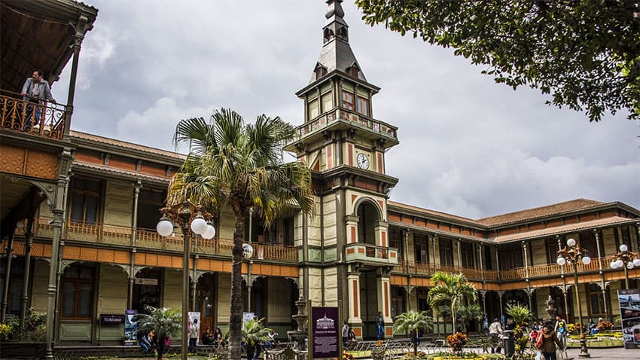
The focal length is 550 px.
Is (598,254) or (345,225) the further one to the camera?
(598,254)

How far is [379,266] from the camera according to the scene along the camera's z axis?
2984 cm

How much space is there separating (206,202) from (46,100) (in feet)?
15.6

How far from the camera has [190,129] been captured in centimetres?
1611

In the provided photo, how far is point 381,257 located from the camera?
97.9 feet

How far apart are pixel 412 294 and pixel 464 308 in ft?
22.1

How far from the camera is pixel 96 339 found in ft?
74.5

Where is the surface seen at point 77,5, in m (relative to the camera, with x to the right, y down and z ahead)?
(-5.85, -4.20, 13.30)

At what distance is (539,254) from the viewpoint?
41.1 m

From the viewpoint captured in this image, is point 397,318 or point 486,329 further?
point 486,329

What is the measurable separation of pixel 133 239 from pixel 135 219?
0.95 metres

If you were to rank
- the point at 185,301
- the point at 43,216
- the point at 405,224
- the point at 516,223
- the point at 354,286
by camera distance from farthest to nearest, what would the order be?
the point at 516,223 → the point at 405,224 → the point at 354,286 → the point at 43,216 → the point at 185,301

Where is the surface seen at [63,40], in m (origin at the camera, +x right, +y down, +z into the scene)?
(-6.99, -3.81, 15.04)

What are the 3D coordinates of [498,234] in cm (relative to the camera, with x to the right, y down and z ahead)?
(1402, 430, 4344)

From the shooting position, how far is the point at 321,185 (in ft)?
101

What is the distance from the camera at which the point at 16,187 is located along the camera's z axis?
1437 centimetres

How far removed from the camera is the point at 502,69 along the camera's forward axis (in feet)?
40.1

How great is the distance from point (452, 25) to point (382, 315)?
20389mm

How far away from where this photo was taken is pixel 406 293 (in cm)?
3497

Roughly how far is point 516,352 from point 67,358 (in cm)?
1507

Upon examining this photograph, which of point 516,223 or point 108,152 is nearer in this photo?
point 108,152

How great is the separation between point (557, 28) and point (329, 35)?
24094 mm

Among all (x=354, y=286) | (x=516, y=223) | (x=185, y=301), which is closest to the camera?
(x=185, y=301)
